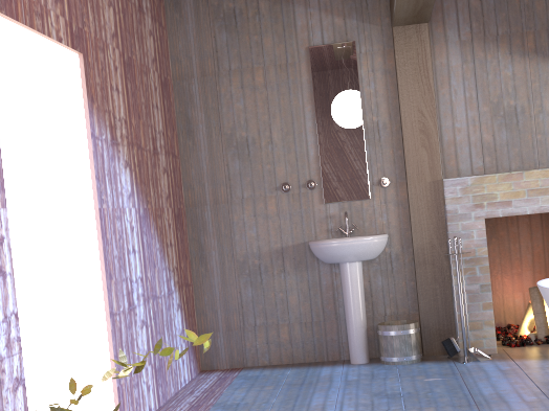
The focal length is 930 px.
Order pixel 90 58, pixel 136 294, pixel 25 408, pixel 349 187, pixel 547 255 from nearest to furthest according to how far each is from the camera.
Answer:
pixel 25 408 < pixel 90 58 < pixel 136 294 < pixel 349 187 < pixel 547 255

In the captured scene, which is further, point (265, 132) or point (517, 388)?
point (265, 132)

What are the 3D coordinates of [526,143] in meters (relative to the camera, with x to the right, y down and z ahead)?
(1.84, -0.45, 7.02)

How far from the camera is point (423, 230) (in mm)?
7001

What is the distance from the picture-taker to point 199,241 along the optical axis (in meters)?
7.27

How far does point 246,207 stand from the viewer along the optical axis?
7231 mm

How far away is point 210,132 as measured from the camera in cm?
727

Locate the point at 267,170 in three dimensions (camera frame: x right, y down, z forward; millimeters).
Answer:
(-56, -266, 7218)

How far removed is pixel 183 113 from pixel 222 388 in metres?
2.21

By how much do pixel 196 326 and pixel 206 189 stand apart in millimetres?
1081

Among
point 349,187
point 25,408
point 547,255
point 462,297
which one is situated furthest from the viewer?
point 547,255

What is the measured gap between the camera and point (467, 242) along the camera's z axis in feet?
22.5

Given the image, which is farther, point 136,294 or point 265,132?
point 265,132

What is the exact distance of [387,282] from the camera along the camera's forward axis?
7.12 meters

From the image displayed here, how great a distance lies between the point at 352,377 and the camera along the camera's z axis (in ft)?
20.9

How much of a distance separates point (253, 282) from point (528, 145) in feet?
7.50

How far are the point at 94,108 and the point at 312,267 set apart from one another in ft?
8.46

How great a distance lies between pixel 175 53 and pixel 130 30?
114cm

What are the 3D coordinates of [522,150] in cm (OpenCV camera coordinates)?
(181, -40, 702)

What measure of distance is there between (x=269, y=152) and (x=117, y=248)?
2155 millimetres

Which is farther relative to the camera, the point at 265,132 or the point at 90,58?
the point at 265,132

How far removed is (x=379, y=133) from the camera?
7.13 meters

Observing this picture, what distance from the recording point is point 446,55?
7.08 metres
